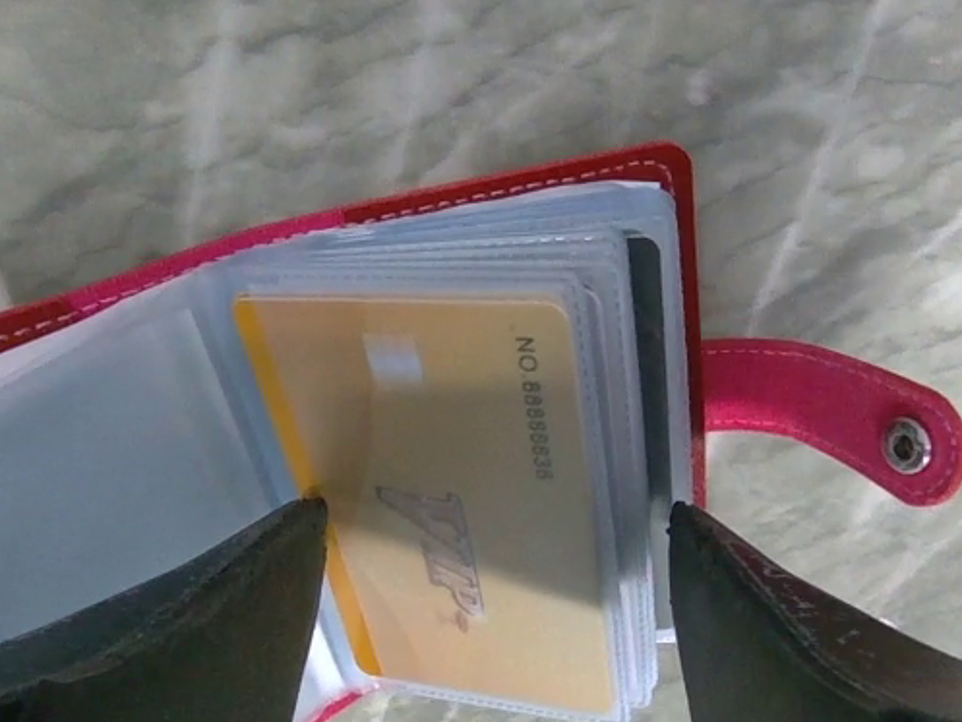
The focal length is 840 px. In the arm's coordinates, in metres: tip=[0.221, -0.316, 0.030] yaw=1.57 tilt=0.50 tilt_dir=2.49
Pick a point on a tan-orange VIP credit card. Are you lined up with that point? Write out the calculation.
Tan-orange VIP credit card: pixel (419, 386)
Spot straight below the gripper: (494, 517)
Error right in the picture ≈ -0.013 m
Error up in the picture ≈ 0.031 m
Picture right, in the arm's axes = (cos(yaw), sin(yaw)) = (cos(1.57), sin(1.57)) = (0.001, 1.000)
Picture up, in the arm's axes = (-sin(yaw), cos(yaw)) = (-1.000, 0.001)
Move = error right * picture right + error up * picture up = -0.013 * (0.001, 1.000) + 0.031 * (-1.000, 0.001) = (-0.031, -0.013) m
Goal = tip + move = (0.221, -0.316) + (-0.031, -0.013) = (0.190, -0.329) m
Distance to move = sqrt((-0.031)^2 + (-0.013)^2) = 0.034 m
Lined up (within 0.02 m)? 0.034 >= 0.02, so no
